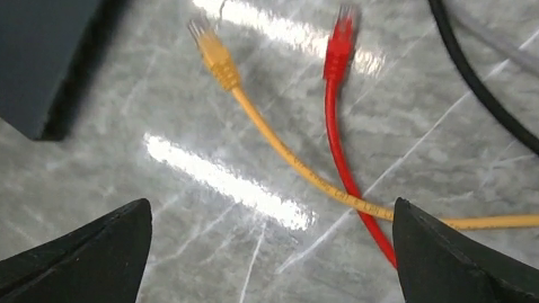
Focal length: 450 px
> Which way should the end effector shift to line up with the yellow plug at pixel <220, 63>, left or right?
left
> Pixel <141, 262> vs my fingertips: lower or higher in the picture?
lower
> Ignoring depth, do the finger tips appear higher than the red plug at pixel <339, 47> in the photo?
no
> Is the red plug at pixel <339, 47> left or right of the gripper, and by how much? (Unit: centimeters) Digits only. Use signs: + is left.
-3.5
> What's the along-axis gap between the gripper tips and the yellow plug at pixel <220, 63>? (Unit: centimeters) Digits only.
10.9
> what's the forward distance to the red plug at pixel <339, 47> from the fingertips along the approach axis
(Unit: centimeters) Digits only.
12.0
